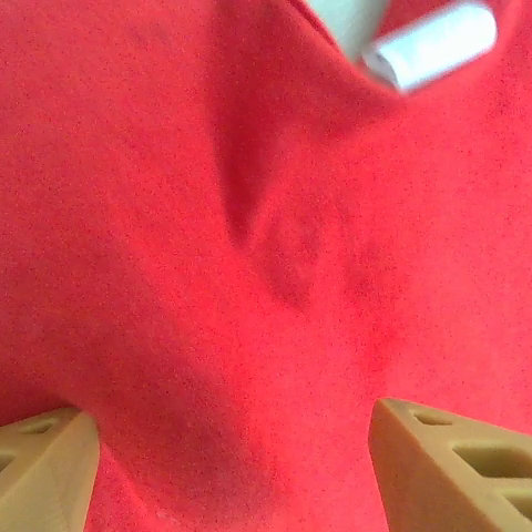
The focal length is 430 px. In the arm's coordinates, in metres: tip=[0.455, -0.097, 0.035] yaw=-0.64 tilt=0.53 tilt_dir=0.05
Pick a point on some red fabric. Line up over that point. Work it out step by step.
Red fabric: at (160, 218)
Spot straight below the gripper: (213, 403)
Offset right in the picture ≈ -0.011 m
Offset up in the picture ≈ 0.044 m
Picture right, in the arm's axes = (cos(yaw), sin(yaw)) = (cos(-0.64), sin(-0.64)) = (0.802, -0.597)
Picture up, in the arm's axes = (-sin(yaw), cos(yaw)) = (0.597, 0.802)
Move = offset right × picture right + offset up × picture up = -0.011 × (0.802, -0.597) + 0.044 × (0.597, 0.802) = (0.017, 0.042) m
Target = tip + move = (0.455, -0.097) + (0.017, 0.042) = (0.472, -0.055) m
Length of the move = √(0.017² + 0.042²) = 0.045 m
Lined up to begin with (within 0.02 m)? 0.045 ≥ 0.02, so no
